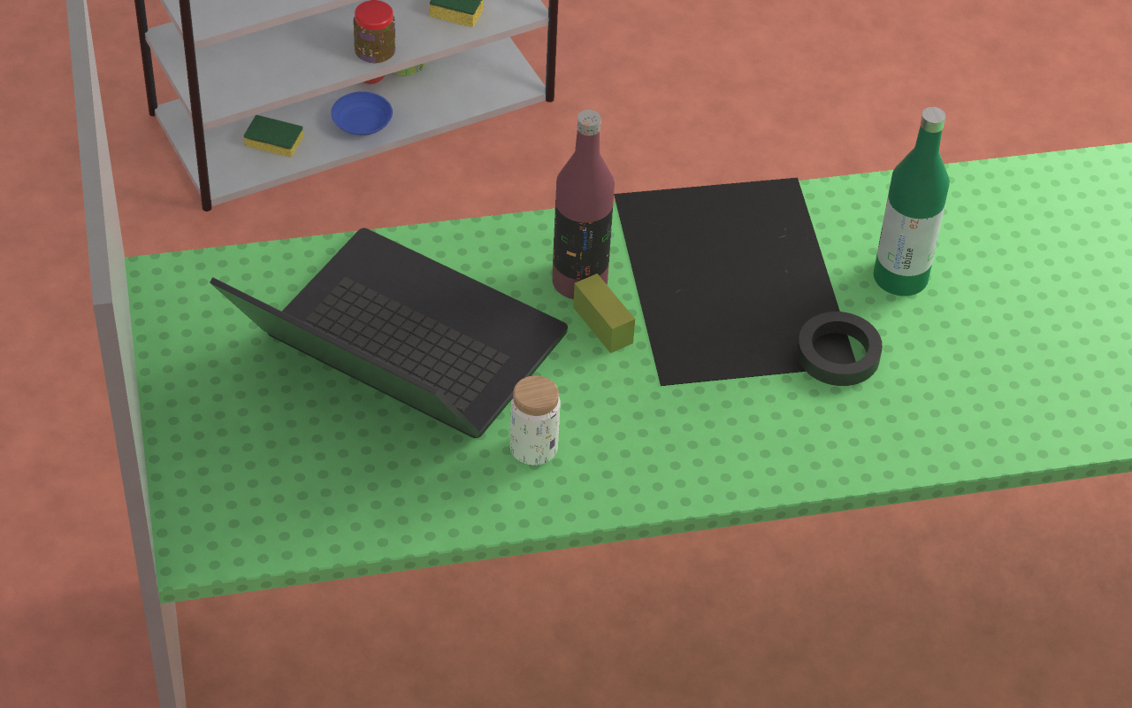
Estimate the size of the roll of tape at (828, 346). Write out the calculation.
True size ≈ 10.8 cm
Edges: (799, 342), (880, 355)
Size in pixels = √((880 − 799)² + (355 − 342)²) = 82 px
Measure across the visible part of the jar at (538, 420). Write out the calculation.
True size ≈ 6.1 cm
Edges: (510, 420), (559, 420)
Size in pixels = 559 − 510 = 49 px
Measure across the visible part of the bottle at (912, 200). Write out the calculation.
True size ≈ 7.4 cm
Edges: (888, 195), (943, 207)
Size in pixels = √((943 − 888)² + (207 − 195)²) = 56 px
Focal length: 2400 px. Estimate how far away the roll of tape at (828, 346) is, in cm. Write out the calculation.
Distance from the camera = focal length × true size ÷ size in pixels = 2400 × 10.8 ÷ 82 = 316.1 cm
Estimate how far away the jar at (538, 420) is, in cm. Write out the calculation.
Distance from the camera = focal length × true size ÷ size in pixels = 2400 × 6.1 ÷ 49 = 298.8 cm
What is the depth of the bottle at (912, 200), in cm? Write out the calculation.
Distance from the camera = focal length × true size ÷ size in pixels = 2400 × 7.4 ÷ 56 = 317.1 cm
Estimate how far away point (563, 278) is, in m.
3.23
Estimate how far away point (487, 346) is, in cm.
316.9
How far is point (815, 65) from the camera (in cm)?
470.0
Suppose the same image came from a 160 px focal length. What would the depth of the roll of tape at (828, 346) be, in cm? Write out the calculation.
Distance from the camera = focal length × true size ÷ size in pixels = 160 × 10.8 ÷ 82 = 21.1 cm
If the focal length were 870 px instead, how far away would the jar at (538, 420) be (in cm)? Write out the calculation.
Distance from the camera = focal length × true size ÷ size in pixels = 870 × 6.1 ÷ 49 = 108.3 cm
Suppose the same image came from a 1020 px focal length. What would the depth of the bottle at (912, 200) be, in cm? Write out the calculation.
Distance from the camera = focal length × true size ÷ size in pixels = 1020 × 7.4 ÷ 56 = 134.8 cm
